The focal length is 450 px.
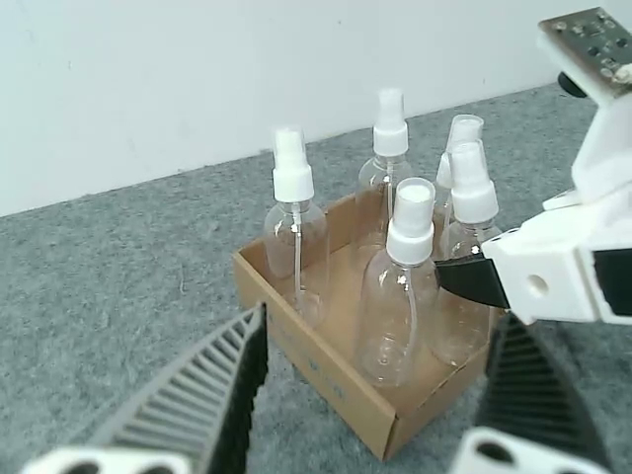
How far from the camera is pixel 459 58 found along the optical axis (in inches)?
25.55

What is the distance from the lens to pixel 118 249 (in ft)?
1.504

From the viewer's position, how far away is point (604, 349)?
35.3cm

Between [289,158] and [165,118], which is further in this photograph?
[165,118]

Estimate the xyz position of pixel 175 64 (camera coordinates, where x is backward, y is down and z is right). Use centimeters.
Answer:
(-50.3, -19.1, -15.0)

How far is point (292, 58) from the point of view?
21.60 inches

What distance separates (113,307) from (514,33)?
0.647 metres

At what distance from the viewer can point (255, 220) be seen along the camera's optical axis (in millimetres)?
497

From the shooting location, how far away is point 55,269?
0.438 m

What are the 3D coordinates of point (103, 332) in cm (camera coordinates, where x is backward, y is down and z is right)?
(-38.7, 8.3, -17.8)

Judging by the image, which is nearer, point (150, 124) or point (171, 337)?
point (171, 337)

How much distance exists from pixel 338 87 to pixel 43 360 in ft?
1.502

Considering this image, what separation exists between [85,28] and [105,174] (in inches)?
6.44

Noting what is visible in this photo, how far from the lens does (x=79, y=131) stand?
50.2 cm

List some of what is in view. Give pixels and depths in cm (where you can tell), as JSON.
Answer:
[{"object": "cardboard box", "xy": [331, 373]}, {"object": "white wall", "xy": [198, 69], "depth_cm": 51.4}, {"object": "bottle", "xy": [454, 328]}]

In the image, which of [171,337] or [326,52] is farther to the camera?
[326,52]

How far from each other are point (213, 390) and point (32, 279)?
413mm

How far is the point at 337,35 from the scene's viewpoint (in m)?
0.552
